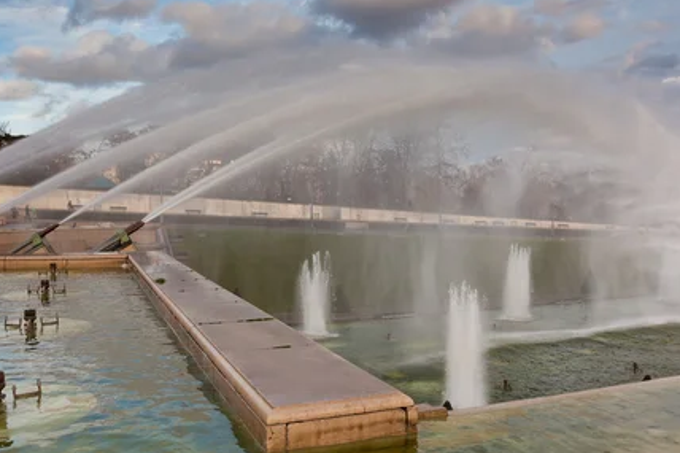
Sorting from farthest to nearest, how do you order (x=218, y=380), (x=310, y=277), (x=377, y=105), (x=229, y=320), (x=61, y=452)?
1. (x=310, y=277)
2. (x=377, y=105)
3. (x=229, y=320)
4. (x=218, y=380)
5. (x=61, y=452)

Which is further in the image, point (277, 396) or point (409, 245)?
point (409, 245)

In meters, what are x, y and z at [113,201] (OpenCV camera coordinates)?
(-25.20, -2.82, 67.72)

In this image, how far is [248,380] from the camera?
322 inches

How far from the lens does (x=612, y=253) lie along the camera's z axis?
54522 millimetres

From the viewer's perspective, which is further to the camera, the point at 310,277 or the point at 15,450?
the point at 310,277

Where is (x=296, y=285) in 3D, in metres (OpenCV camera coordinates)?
(-2.42, 3.24, 33.91)

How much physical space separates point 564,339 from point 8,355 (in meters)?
19.2

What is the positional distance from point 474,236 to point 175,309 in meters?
57.4

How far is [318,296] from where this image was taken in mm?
29876

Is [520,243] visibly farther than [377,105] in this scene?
Yes

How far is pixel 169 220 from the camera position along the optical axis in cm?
6019

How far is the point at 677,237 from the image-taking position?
129 ft

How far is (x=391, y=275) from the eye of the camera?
133 feet

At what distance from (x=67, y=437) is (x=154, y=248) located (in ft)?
83.4

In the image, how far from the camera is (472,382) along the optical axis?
17.5 meters

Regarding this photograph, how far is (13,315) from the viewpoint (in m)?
15.5

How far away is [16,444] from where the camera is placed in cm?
742

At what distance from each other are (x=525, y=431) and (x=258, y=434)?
3477 mm

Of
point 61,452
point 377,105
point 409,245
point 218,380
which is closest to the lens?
point 61,452

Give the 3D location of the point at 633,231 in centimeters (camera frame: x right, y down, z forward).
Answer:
(2494, 42, 5397)

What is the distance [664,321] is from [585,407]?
21.9 meters

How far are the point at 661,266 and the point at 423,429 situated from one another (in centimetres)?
3907
